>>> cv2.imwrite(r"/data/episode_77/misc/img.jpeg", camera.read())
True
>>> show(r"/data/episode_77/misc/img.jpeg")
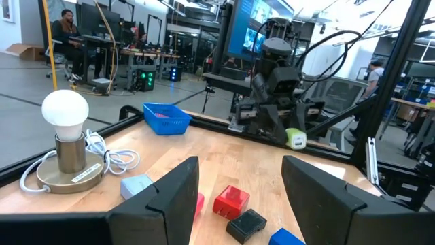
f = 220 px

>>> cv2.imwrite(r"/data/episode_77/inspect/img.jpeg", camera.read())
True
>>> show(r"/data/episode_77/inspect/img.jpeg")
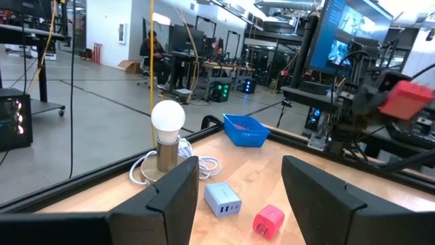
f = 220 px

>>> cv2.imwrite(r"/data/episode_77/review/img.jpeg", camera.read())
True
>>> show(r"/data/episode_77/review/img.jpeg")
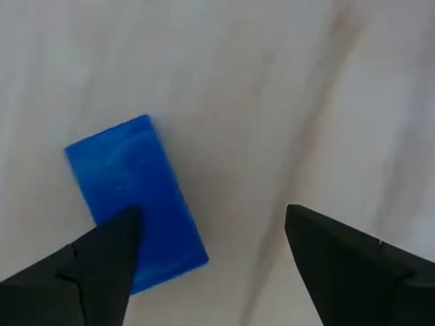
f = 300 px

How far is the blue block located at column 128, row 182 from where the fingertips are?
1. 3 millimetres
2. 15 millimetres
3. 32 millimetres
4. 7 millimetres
3.

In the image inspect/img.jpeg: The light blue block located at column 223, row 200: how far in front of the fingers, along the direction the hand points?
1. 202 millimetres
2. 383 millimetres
1.

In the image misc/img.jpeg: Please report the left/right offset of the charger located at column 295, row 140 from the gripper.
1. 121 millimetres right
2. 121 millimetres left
1.

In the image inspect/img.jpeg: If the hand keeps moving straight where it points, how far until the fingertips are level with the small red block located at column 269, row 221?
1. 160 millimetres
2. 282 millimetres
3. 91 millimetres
1.

